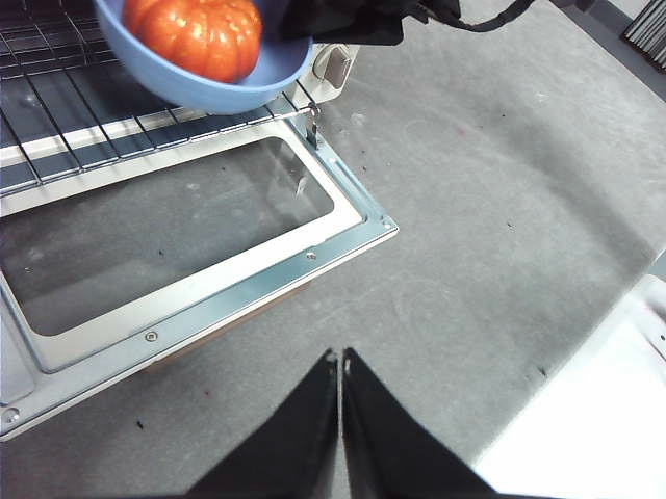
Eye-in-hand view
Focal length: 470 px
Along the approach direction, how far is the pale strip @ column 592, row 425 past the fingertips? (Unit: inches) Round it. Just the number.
9

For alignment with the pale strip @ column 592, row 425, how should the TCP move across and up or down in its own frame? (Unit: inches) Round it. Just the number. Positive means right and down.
(+8, +8)

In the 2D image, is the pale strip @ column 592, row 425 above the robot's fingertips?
no

